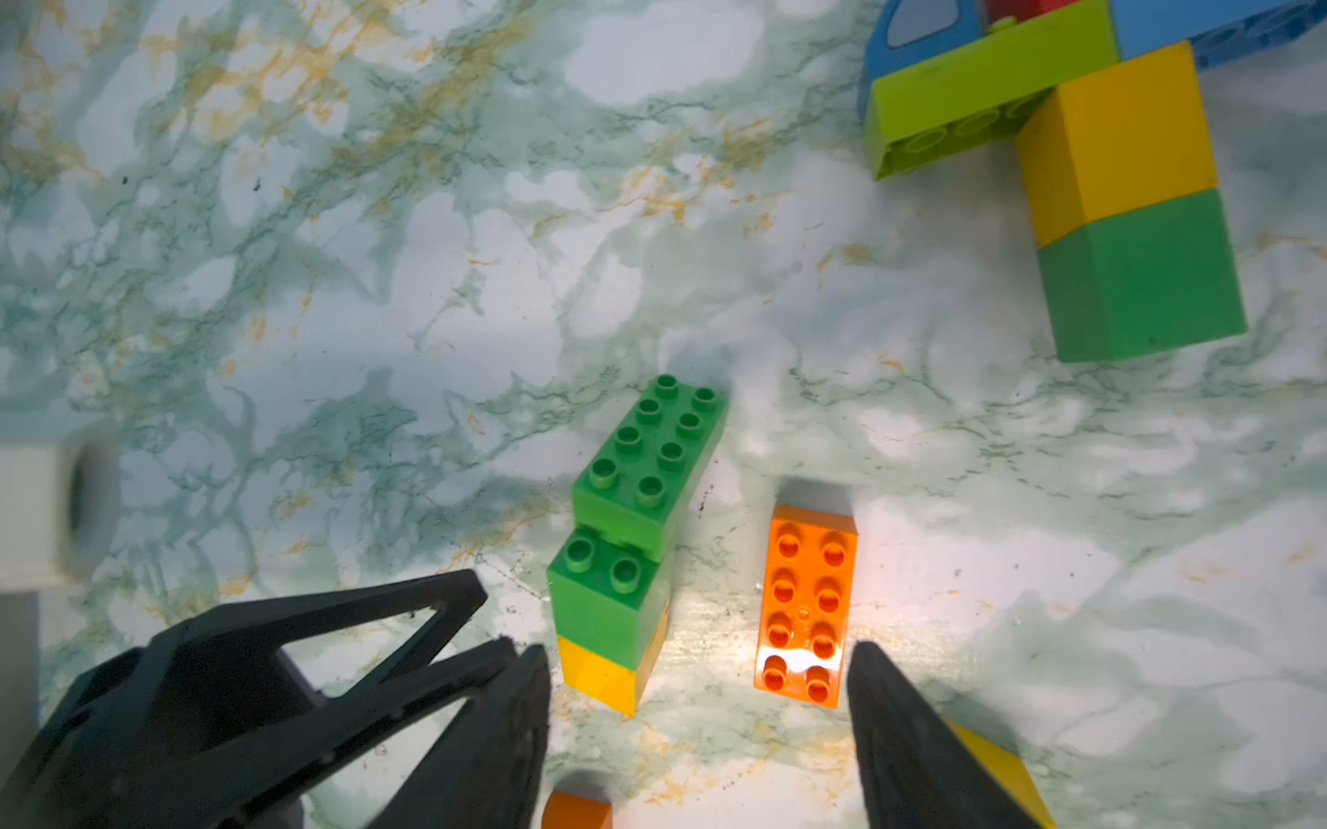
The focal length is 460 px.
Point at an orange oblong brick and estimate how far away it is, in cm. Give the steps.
Position in the image: (807, 609)
Opposite edges: (762, 602), (848, 612)
Apparent size = √((848 − 762)² + (612 − 602)²) = 87 px
Real size ≈ 3.1 cm
Distance from the camera = focal length × real size / apparent size = 460 × 3.1 / 87 = 16.4 cm
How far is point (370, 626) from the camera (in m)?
0.249
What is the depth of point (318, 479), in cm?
25.2
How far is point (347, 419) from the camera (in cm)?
24.4
